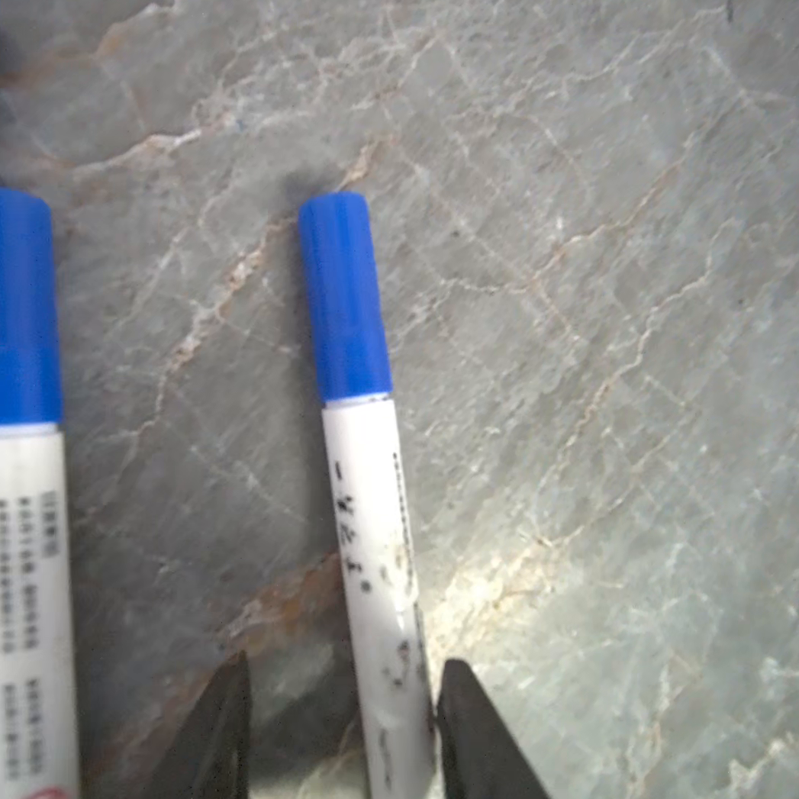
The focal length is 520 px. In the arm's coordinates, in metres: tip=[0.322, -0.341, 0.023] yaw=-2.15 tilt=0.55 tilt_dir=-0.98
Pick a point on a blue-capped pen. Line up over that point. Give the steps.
Blue-capped pen: pixel (371, 539)
Where the gripper would land: (317, 679)
Error right in the picture ≈ 0.007 m
Error up in the picture ≈ 0.027 m
Picture right, in the arm's axes = (cos(yaw), sin(yaw)) = (cos(-2.15), sin(-2.15)) = (-0.547, -0.837)
Picture up, in the arm's axes = (-sin(yaw), cos(yaw)) = (0.837, -0.547)
Move = error right × picture right + error up × picture up = 0.007 × (-0.547, -0.837) + 0.027 × (0.837, -0.547) = (0.019, -0.021) m
New position = tip + move = (0.322, -0.341) + (0.019, -0.021) = (0.341, -0.362) m
Distance to move = √(0.019² + (-0.021)²) = 0.028 m
Already lined up (within 0.02 m)? 0.028 ≥ 0.02, so no
